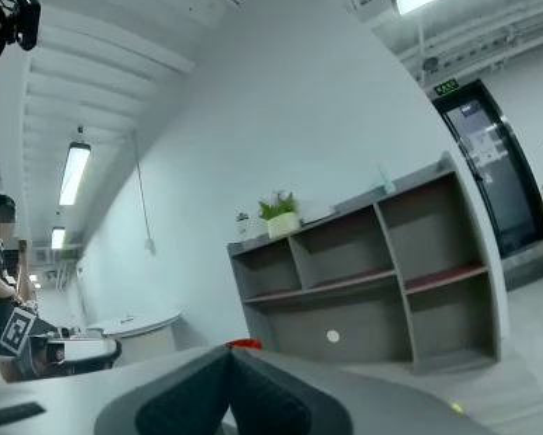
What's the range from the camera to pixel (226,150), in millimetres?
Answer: 1126 mm
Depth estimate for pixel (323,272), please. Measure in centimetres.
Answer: 81.8 cm
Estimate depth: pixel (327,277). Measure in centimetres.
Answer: 80.6 cm
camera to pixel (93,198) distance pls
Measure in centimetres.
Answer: 253.9 cm
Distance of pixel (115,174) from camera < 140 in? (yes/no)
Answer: yes
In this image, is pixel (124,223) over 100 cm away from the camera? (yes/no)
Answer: yes
